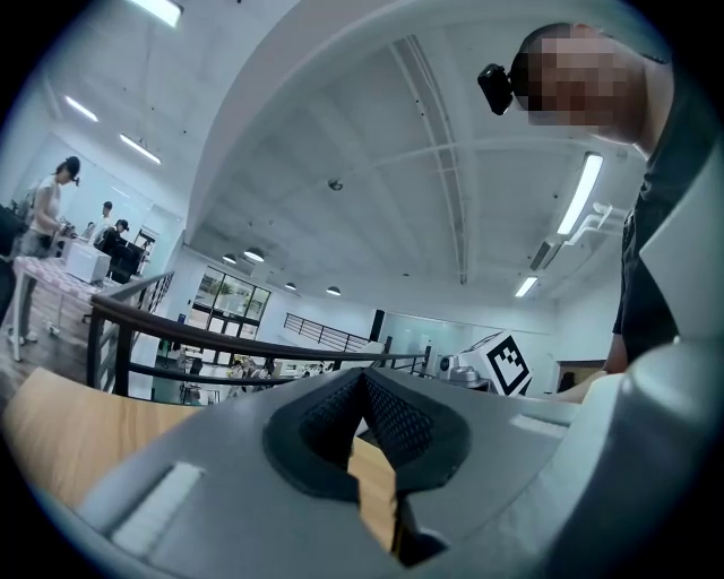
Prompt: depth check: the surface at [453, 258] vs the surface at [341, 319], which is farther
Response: the surface at [341, 319]

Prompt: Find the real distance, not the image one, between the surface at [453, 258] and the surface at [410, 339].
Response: 3.54 m

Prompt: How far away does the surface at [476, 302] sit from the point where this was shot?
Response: 4.70 m

